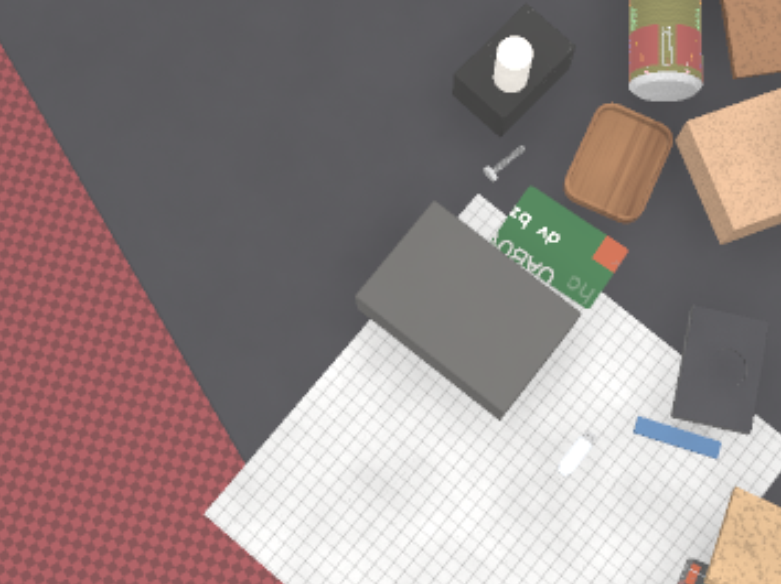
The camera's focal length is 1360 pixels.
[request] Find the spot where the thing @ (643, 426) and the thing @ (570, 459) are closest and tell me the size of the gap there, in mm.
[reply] 26 millimetres
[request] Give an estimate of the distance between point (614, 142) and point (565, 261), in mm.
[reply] 98 millimetres
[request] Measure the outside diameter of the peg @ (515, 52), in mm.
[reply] 24 millimetres
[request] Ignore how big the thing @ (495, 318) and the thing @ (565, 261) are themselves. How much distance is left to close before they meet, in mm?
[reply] 10 millimetres
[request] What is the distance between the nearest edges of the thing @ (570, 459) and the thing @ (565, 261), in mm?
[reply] 86 millimetres
